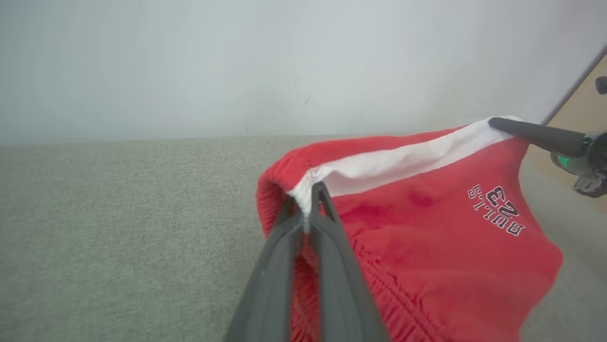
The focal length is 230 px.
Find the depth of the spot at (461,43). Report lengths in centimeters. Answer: 55.6 cm.
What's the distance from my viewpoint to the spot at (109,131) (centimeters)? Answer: 37.0 cm.
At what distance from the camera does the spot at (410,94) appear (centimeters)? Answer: 58.9 cm.
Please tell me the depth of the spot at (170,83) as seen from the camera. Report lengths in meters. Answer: 0.368 m.
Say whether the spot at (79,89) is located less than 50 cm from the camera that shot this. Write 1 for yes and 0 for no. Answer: 1
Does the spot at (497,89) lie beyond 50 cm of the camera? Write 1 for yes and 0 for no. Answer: 1
